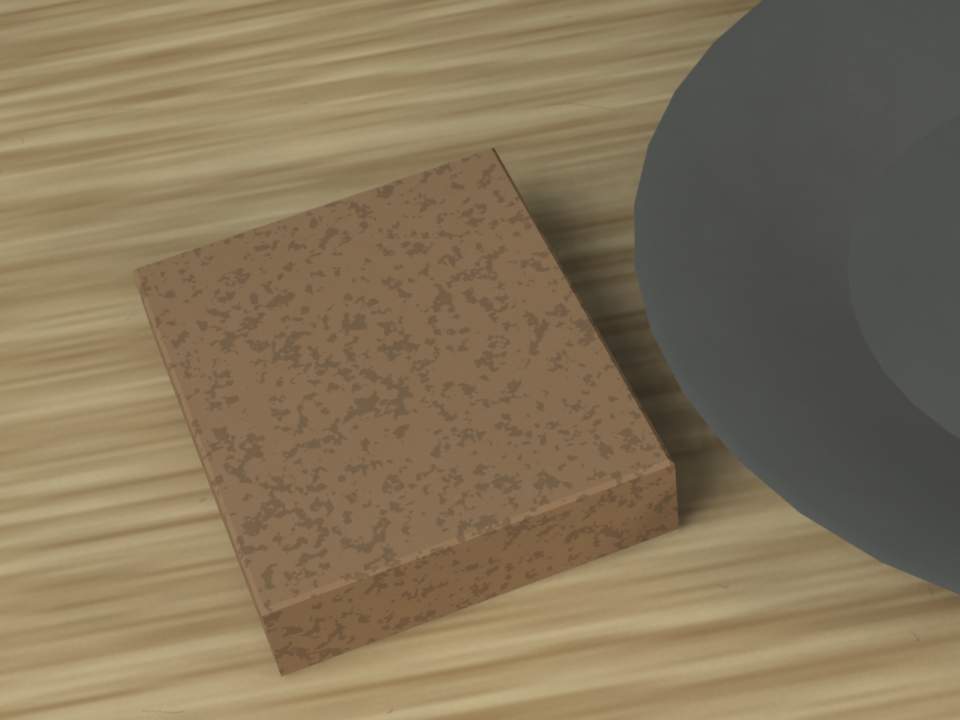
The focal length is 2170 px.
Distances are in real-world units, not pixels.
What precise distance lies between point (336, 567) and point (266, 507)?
1.9 centimetres

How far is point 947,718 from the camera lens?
0.362 metres

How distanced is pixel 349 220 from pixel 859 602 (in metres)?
0.124

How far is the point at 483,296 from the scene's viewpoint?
40.8 centimetres

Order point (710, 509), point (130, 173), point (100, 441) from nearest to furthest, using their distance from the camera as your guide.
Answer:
point (710, 509)
point (100, 441)
point (130, 173)

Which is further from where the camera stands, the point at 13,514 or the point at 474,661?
the point at 13,514

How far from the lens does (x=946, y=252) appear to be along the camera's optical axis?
425 mm

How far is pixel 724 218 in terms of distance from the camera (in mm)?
423

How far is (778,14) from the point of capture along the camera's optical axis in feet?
1.485

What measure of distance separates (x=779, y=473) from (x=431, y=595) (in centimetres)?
6.4

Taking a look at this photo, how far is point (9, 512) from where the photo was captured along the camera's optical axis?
41.2cm

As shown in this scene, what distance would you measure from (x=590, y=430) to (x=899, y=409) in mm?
59

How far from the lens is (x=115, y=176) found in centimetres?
47.0

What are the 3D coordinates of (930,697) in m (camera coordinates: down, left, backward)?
(0.057, -0.076, -0.365)

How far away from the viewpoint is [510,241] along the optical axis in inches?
16.39

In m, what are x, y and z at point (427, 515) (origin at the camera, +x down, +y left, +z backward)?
(0.027, 0.009, -0.375)

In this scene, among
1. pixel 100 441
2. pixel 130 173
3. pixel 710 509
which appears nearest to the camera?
pixel 710 509

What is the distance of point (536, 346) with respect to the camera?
0.398 m

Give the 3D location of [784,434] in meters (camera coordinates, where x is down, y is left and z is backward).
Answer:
(0.013, -0.054, -0.384)

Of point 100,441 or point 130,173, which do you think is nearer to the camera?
point 100,441

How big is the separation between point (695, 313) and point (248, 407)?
0.084 metres

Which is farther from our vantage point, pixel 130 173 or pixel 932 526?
pixel 130 173

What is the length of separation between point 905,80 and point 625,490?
4.95 inches
